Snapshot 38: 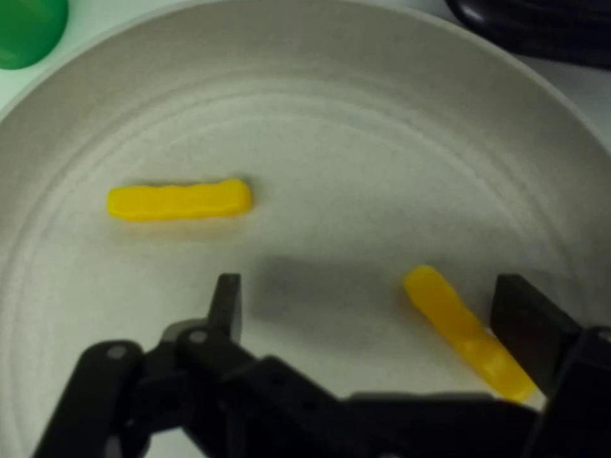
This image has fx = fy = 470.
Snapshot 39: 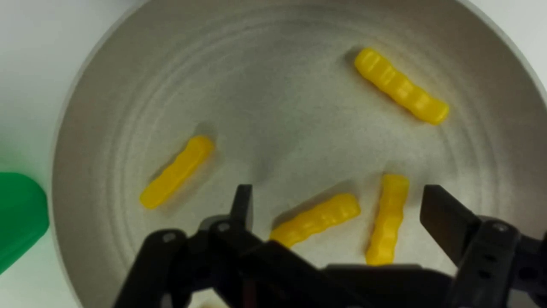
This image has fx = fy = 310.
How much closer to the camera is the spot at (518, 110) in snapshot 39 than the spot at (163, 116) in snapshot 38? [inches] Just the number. 1.5
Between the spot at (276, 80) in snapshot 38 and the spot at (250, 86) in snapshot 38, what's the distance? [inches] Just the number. 0.4
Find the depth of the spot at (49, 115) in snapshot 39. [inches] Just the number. 7.7
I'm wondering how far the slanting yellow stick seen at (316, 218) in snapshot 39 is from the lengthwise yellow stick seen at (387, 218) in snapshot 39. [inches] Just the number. 1.5
